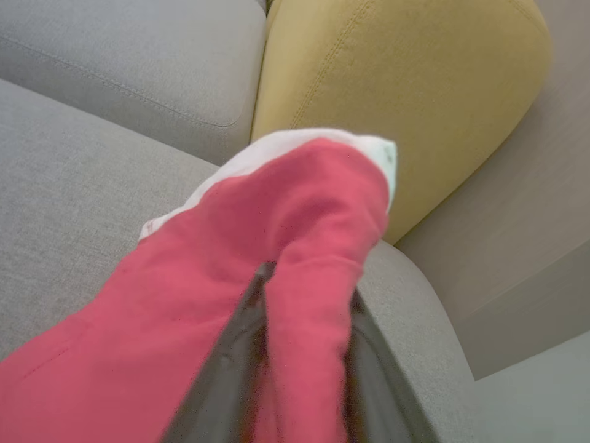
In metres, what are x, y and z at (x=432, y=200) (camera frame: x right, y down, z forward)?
(0.226, -0.033, 0.500)

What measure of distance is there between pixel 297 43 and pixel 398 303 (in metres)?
0.400

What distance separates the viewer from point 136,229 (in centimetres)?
22.2

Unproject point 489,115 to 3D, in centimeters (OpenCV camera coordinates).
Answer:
(25.6, -13.9, 40.4)

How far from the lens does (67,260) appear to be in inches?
7.09

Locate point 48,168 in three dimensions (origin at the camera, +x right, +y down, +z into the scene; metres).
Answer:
(-0.182, -0.039, 0.223)

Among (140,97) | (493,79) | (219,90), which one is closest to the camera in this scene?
(493,79)

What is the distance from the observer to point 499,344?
48.3 centimetres

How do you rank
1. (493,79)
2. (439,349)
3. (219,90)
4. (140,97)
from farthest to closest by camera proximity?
(219,90)
(140,97)
(493,79)
(439,349)

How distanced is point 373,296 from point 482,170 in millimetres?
313

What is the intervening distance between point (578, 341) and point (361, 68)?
573mm

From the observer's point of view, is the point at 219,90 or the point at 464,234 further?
the point at 219,90

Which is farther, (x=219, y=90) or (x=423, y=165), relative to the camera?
(x=219, y=90)

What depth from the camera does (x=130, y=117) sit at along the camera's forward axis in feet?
1.438

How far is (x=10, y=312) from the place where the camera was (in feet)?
0.481

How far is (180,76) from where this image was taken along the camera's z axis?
0.489m

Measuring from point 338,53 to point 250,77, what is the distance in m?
0.370

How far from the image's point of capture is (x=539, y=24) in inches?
14.50

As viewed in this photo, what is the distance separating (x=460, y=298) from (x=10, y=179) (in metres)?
0.522

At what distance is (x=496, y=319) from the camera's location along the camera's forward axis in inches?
16.70

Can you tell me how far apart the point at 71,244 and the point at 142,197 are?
7.3 cm

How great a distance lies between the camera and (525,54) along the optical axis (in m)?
0.369
